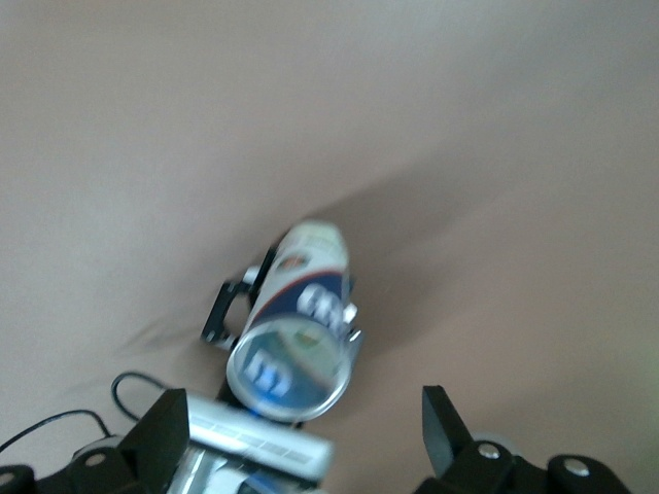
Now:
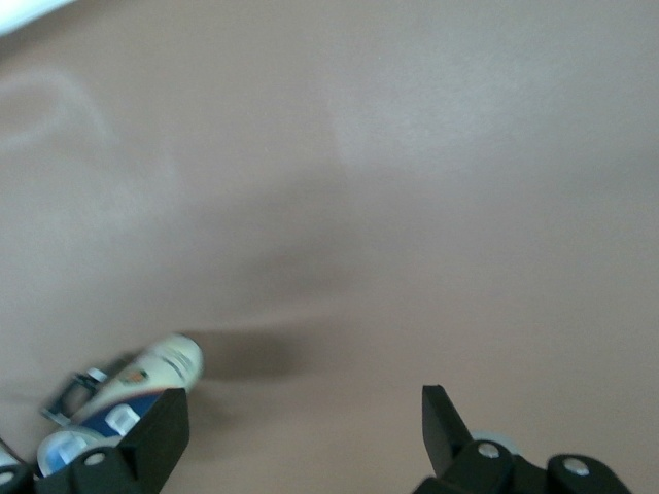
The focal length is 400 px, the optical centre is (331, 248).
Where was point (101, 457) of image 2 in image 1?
on the gripper
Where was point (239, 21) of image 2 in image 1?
out of view
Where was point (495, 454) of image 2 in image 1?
on the gripper
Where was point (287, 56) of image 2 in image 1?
out of view
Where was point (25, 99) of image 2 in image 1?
out of view
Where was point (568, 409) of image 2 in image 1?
out of view
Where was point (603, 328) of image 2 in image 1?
out of view
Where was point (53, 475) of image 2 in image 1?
on the gripper
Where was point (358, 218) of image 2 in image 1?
out of view
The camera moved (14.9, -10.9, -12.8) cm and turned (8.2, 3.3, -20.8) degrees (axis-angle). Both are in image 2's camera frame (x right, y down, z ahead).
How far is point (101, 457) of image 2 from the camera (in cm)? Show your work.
In image 1: it moves with the camera, so can't triangulate
Estimated depth ~ 10.4 cm
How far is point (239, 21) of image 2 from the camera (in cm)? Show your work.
In image 1: out of view, so can't triangulate
Estimated depth ~ 45.9 cm
